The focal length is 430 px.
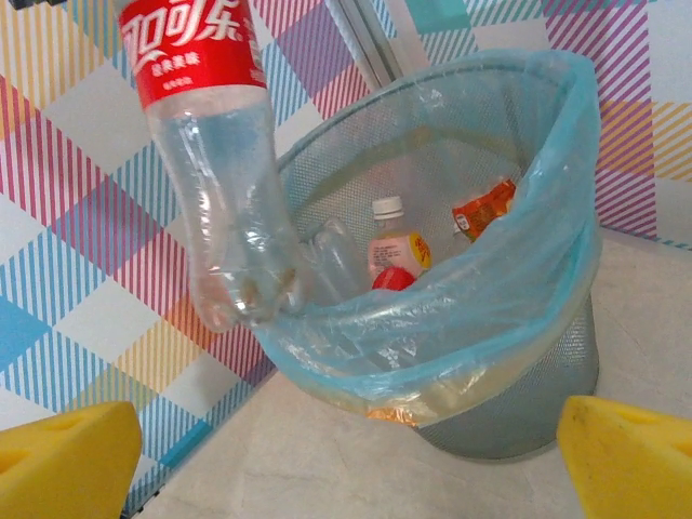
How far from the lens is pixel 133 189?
1.639 ft

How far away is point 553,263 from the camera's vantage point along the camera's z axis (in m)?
0.212

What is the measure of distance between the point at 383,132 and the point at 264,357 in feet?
1.375

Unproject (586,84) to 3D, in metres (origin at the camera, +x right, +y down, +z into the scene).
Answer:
(0.133, -0.096, 0.228)

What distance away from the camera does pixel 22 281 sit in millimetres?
470

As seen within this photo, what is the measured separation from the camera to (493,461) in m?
0.402

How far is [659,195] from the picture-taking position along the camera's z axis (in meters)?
0.438

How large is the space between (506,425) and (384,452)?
15.2 cm

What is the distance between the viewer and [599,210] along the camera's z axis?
0.513 meters

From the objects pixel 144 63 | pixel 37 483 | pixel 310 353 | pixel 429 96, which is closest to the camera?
pixel 37 483

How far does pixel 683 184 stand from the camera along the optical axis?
41.0cm

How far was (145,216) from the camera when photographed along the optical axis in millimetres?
517

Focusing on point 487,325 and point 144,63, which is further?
point 487,325

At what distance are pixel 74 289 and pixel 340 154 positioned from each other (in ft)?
1.160

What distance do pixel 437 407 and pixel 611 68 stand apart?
355 mm

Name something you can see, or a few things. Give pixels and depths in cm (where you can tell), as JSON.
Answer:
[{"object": "orange-labelled bottle", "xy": [482, 205], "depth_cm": 38.6}, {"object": "red cap", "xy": [395, 279]}, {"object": "yellow label", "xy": [418, 250]}, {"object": "clear bottle", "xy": [335, 260]}]

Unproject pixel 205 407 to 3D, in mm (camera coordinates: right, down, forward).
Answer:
(-210, 227, 658)

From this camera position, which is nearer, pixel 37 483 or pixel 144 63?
pixel 37 483
